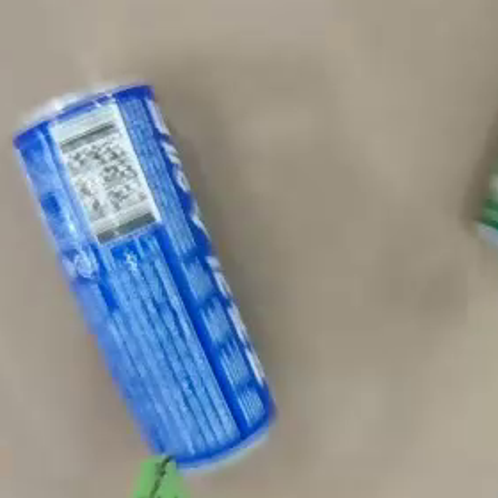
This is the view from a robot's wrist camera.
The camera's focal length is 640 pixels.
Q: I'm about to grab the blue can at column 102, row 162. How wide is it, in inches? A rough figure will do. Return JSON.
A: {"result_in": 2}
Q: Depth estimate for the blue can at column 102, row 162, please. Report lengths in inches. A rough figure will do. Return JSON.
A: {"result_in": 7}
